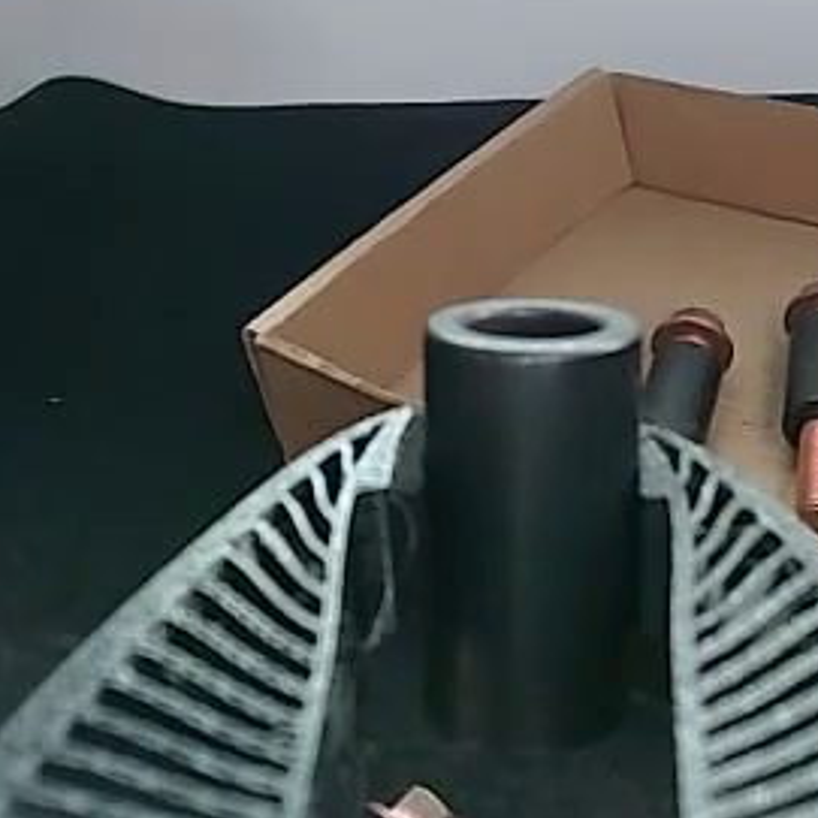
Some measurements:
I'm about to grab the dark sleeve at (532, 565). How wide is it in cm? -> 1.9
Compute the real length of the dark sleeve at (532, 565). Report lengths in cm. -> 4.0
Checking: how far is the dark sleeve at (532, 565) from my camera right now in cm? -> 11.8
